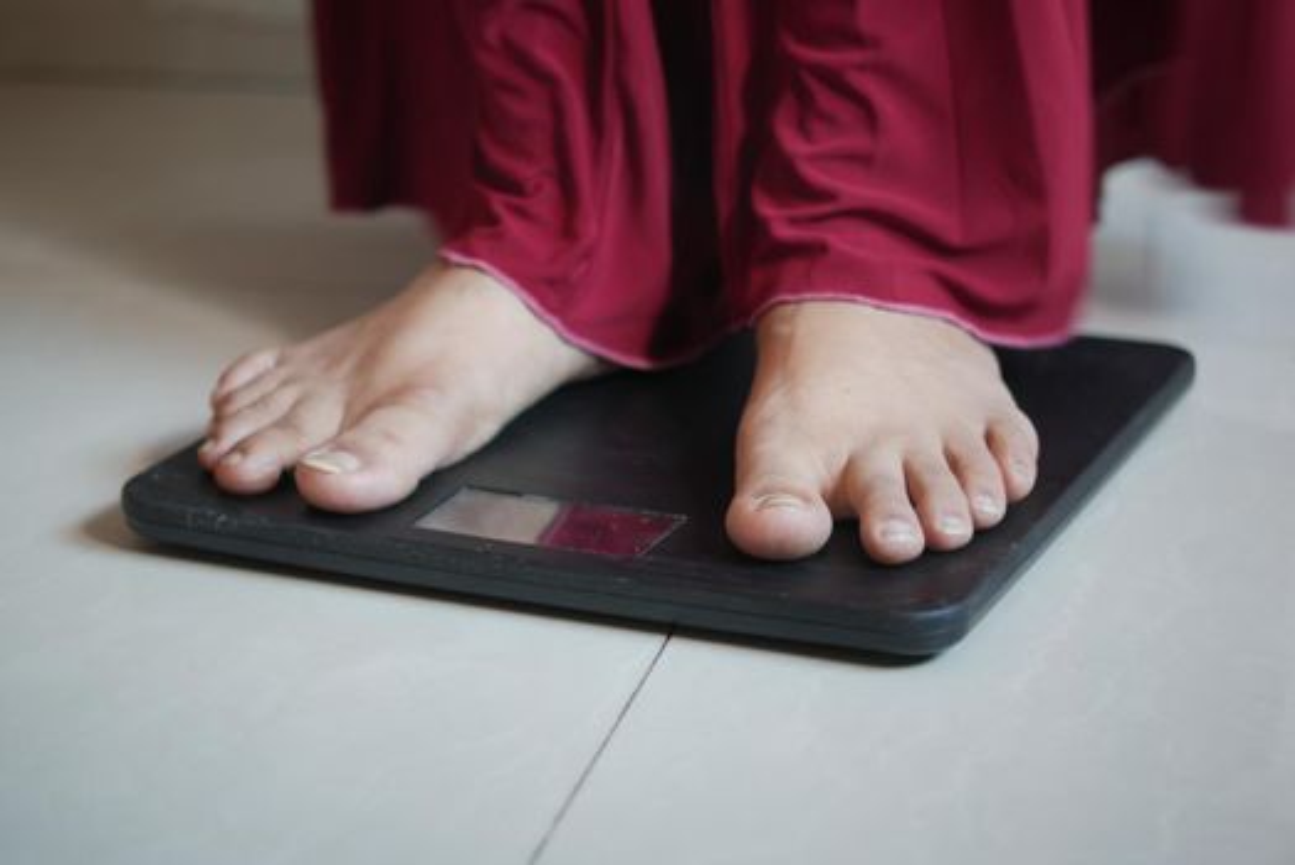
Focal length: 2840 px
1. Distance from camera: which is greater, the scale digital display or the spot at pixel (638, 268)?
The spot at pixel (638, 268).
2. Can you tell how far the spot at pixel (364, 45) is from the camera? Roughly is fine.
1184mm.
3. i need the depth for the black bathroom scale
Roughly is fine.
919mm.
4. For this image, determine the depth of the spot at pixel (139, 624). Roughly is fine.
888mm.
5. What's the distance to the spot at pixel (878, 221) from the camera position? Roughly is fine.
986mm.
